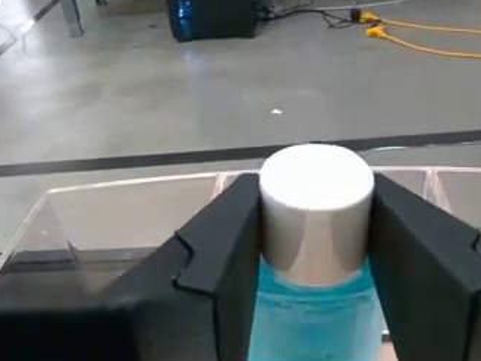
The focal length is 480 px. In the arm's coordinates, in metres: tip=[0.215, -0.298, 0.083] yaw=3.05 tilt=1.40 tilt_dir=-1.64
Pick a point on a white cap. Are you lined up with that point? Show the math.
White cap: at (316, 198)
Spot straight below the gripper: (318, 195)
Offset right in the image ≈ -0.002 m
Offset up in the image ≈ -0.016 m
Image right, in the arm's axes = (cos(yaw), sin(yaw)) = (cos(3.05), sin(3.05)) = (-0.996, 0.091)
Image up, in the arm's axes = (-sin(yaw), cos(yaw)) = (-0.091, -0.996)
Move = offset right × image right + offset up × image up = -0.002 × (-0.996, 0.091) + (-0.016) × (-0.091, -0.996) = (0.003, 0.016) m
Goal = tip + move = (0.215, -0.298) + (0.003, 0.016) = (0.218, -0.282) m
Length of the move = √(0.003² + 0.016²) = 0.016 m
Lined up (within 0.02 m)? 0.016 < 0.02, so yes
